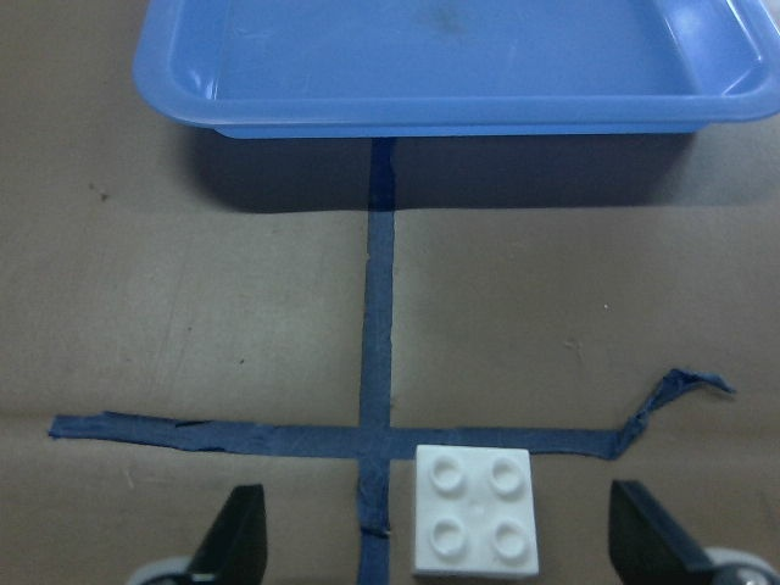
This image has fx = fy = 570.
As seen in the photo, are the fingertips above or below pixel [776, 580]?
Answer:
above
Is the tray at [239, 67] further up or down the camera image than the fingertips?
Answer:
up
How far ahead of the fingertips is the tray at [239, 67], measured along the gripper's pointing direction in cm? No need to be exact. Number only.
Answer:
12
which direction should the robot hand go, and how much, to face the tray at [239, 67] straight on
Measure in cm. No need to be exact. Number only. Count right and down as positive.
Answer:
(-8, -15)
